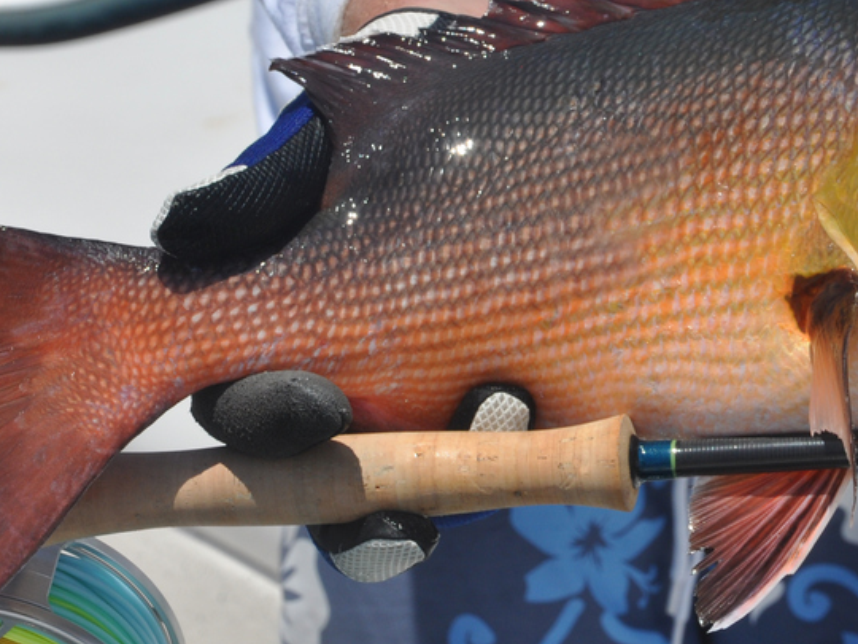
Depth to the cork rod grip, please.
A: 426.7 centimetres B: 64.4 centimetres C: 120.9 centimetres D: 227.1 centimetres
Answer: B: 64.4 centimetres
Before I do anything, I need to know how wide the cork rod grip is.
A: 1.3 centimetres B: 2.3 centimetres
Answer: B: 2.3 centimetres
